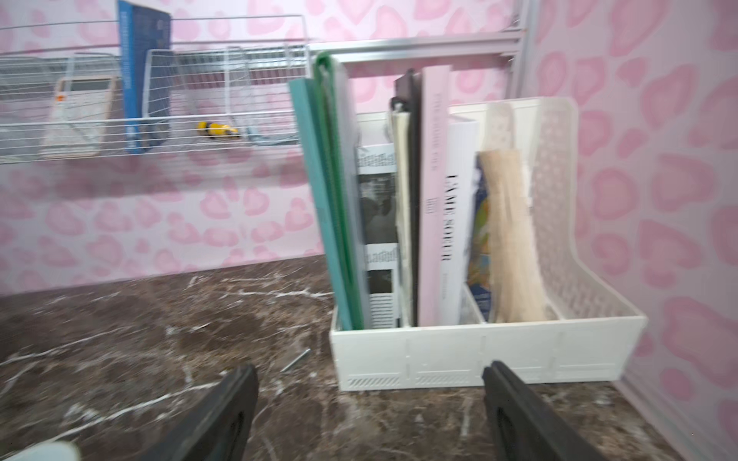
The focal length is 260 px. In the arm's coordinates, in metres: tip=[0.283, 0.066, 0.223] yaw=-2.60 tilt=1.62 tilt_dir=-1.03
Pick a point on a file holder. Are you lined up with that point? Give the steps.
File holder: pixel (479, 351)
Spot straight below the gripper: below the picture
Error right in the picture ≈ 0.106 m
Error up in the picture ≈ 0.143 m
Picture right, in the arm's axes = (cos(yaw), sin(yaw)) = (cos(-2.60), sin(-2.60)) = (-0.857, -0.516)
Picture up, in the arm's axes = (-sin(yaw), cos(yaw)) = (0.516, -0.857)
Move = error right × picture right + error up × picture up = 0.106 × (-0.857, -0.516) + 0.143 × (0.516, -0.857) = (-0.017, -0.177) m
Target = tip + move = (0.283, 0.066) + (-0.017, -0.177) = (0.266, -0.111) m
Length of the move = √((-0.017)² + (-0.177)²) = 0.178 m
Lined up (within 0.02 m)? 0.178 ≥ 0.02, so no
